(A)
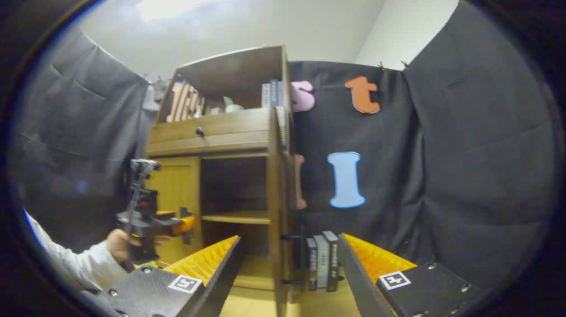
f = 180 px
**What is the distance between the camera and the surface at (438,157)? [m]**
0.661 m, roughly.

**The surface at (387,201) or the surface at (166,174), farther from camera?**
The surface at (387,201) is the farther one.

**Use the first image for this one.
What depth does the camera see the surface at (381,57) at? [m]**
Looks like 1.335 m.

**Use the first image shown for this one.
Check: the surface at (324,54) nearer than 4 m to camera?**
yes

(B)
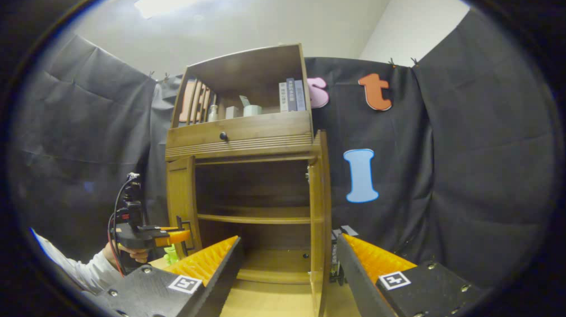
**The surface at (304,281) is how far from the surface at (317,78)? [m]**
About 1.215 m.

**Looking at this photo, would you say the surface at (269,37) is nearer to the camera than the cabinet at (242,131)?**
no

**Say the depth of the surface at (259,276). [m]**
Depth: 0.570 m.

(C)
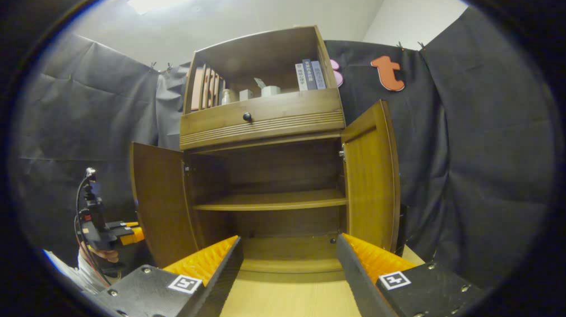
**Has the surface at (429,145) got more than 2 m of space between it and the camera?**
no

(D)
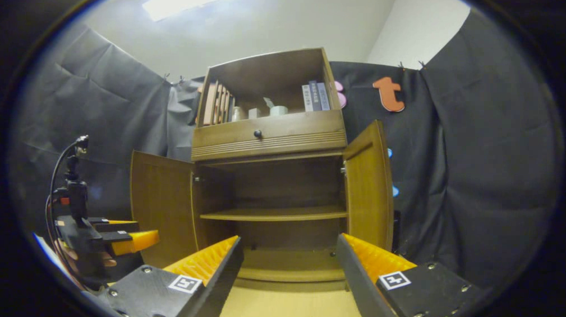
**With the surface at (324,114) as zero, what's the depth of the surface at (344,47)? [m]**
It's 1.307 m farther away.

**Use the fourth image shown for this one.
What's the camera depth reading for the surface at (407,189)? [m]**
Roughly 0.794 m.

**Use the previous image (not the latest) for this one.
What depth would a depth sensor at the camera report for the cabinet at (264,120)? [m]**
About 0.533 m.

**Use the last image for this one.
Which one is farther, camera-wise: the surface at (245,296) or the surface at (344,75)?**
The farther one is the surface at (344,75).

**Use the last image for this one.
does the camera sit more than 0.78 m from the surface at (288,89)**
yes

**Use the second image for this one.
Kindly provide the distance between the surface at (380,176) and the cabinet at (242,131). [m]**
0.718 m

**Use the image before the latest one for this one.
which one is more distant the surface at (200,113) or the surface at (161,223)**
My answer is the surface at (200,113).

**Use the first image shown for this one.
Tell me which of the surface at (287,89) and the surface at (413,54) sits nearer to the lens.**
Closer: the surface at (287,89)

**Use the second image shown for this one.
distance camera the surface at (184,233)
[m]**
It's 0.340 m away.

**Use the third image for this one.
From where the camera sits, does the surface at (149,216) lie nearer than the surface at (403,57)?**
yes

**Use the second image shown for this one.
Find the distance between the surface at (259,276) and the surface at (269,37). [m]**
2.516 m or so.

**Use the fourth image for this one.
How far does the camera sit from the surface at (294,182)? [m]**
Roughly 0.928 m.

